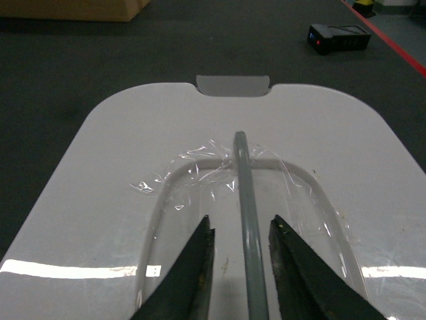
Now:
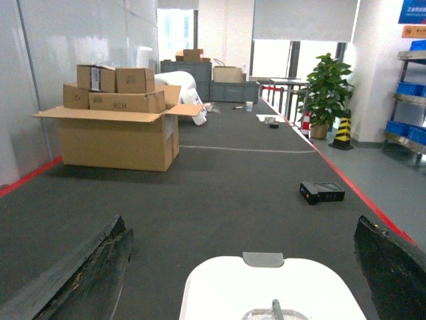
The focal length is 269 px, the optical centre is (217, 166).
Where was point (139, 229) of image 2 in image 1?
[83, 87]
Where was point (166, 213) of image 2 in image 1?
[123, 67]
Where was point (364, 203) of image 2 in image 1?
[394, 52]
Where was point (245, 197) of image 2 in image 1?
[233, 48]
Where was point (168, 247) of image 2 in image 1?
hidden
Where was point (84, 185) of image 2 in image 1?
[16, 39]
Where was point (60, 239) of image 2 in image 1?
out of view
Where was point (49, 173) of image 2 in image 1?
out of view
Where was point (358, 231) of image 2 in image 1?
on the gripper
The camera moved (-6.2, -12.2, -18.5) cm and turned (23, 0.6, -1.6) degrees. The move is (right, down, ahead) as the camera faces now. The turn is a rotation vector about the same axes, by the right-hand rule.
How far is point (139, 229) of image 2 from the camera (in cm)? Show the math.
Match in image 1: (83, 87)
Lens distortion: small
Corrected for the turn = (83, 87) rotated by (-23, -0.6, 1.6) degrees = (85, 194)
Parallax in x = 85 - 139 = -54 px
Pixels from centre = 85 - 217 = -132 px
Depth = (focal length * move right - pixels from centre * move ahead) / parallax = (269 * (-6.2) - (-132) * (-18.5)) / (-54) = (-1667.8 - 2442) / (-54) = -4109.8 / (-54) = 76.1 cm
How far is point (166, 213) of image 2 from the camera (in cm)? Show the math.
Match in image 1: (123, 67)
Lens distortion: small
Corrected for the turn = (123, 67) rotated by (-23, -0.6, 1.6) degrees = (127, 177)
Parallax in x = 127 - 166 = -39 px
Pixels from centre = 127 - 217 = -90 px
Depth = (focal length * move right - pixels from centre * move ahead) / parallax = (269 * (-6.2) - (-90) * (-18.5)) / (-39) = (-1667.8 - 1665) / (-39) = -3332.8 / (-39) = 85.5 cm
